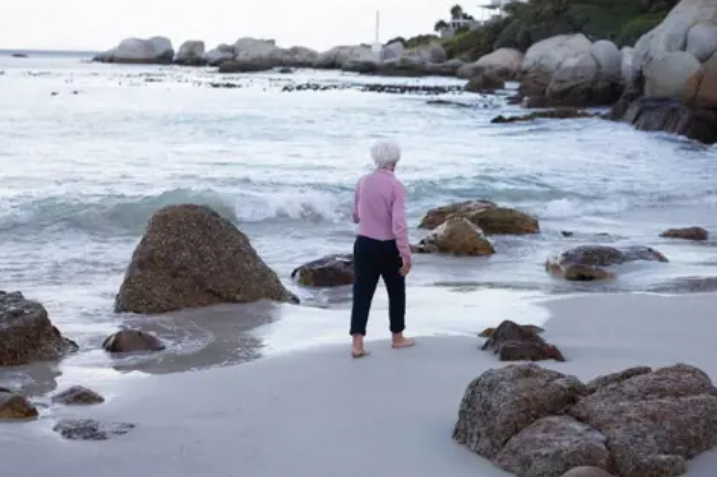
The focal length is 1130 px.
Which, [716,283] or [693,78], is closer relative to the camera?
[716,283]

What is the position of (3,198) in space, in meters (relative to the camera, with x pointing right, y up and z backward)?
(-5.04, 0.57, -16.06)

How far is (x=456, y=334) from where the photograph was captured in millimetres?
8118

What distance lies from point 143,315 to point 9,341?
174 cm

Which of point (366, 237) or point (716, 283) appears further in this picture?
point (716, 283)

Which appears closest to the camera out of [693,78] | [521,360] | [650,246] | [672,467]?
[672,467]

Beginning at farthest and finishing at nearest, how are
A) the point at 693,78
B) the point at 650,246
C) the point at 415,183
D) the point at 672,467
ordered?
the point at 693,78
the point at 415,183
the point at 650,246
the point at 672,467

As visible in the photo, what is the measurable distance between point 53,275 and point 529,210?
7.94 meters

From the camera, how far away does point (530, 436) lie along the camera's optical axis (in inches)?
200

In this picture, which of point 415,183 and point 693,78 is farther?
point 693,78

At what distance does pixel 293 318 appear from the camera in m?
9.14

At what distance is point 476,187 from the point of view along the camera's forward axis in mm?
19459

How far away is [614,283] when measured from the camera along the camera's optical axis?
10407 mm

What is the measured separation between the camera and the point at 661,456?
16.1ft

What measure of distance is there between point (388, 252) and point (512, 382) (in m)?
2.30

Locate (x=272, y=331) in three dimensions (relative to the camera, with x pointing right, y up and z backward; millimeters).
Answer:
(-657, -715, -8667)

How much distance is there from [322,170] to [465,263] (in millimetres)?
10306

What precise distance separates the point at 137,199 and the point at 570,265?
7326mm

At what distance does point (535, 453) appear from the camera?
4957mm

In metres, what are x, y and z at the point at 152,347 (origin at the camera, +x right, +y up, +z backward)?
(-1.47, -0.77, -8.07)

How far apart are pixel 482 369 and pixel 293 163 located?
16608 millimetres

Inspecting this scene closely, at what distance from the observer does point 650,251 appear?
37.9ft

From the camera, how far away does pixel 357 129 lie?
3311 cm
